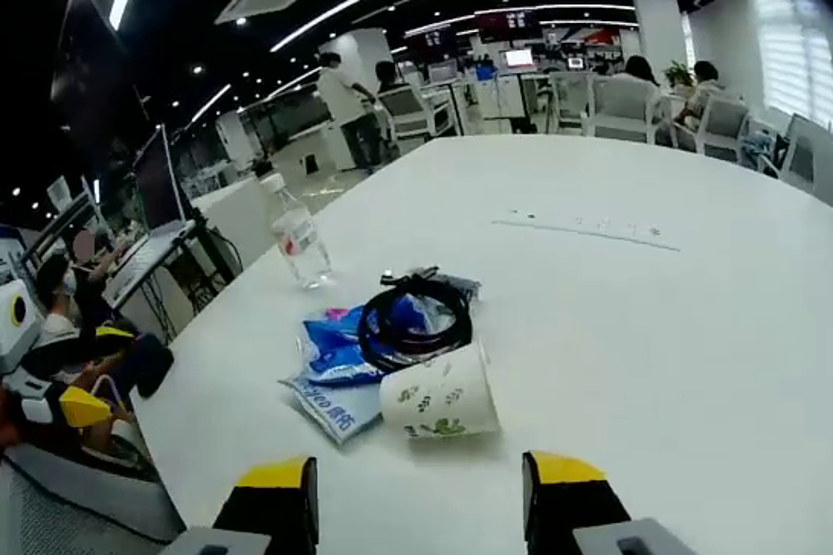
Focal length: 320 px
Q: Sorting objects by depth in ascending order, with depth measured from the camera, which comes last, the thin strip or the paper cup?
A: the thin strip
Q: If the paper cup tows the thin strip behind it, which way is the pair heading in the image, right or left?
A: left
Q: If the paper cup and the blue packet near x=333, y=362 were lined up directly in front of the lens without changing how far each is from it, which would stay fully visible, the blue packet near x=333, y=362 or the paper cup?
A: the paper cup
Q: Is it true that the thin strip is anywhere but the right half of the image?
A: no
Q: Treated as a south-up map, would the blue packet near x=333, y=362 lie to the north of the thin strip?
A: yes
